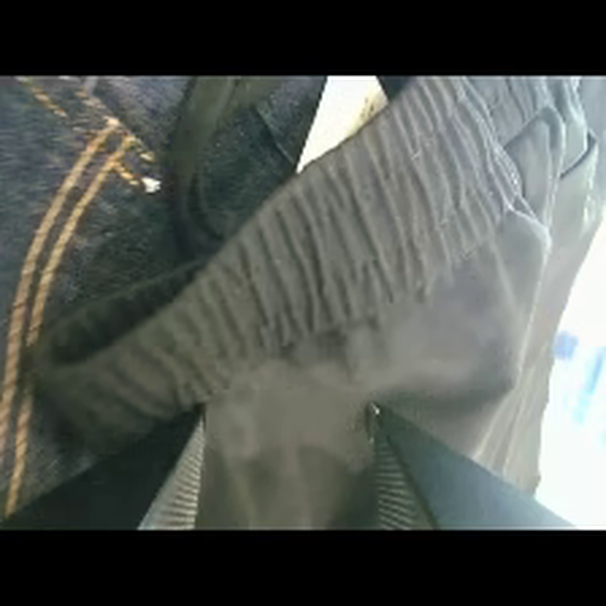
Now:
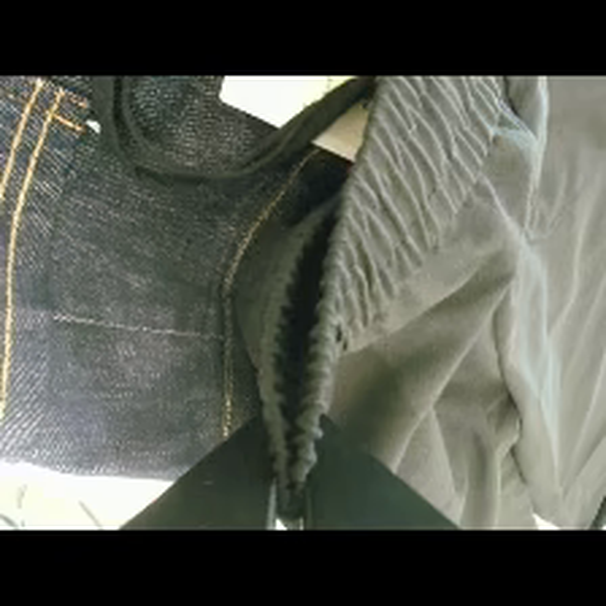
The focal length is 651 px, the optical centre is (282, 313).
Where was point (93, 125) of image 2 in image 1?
[148, 183]
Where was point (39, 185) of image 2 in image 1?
[77, 241]
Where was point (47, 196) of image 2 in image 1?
[82, 255]
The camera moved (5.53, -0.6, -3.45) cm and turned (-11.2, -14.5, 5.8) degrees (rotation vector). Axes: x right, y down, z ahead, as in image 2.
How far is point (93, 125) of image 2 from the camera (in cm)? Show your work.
In image 1: (148, 183)
Lens distortion: small
With the camera's turn undone = (148, 183) rotated by (11.2, 14.5, -5.8) degrees = (292, 54)
Shift in x = 292 − 93 = 199 px
Pixels from centre = 292 − 282 = 10 px
Depth = (focal length × move right − pixels from centre × move ahead) / shift = (651 × 5.53 − 10 × (-3.45)) / 199 = (3600.03 − (-34.5)) / 199 = 3634.53 / 199 = 18.3 cm
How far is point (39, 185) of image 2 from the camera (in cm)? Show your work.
In image 1: (77, 241)
Lens distortion: small
With the camera's turn undone = (77, 241) rotated by (11.2, 14.5, -5.8) degrees = (231, 127)
Shift in x = 231 − 39 = 192 px
Pixels from centre = 231 − 282 = -51 px
Depth = (focal length × move right − pixels from centre × move ahead) / shift = (651 × 5.53 − (-51) × (-3.45)) / 192 = (3600.03 − 175.95) / 192 = 3424.08 / 192 = 17.8 cm
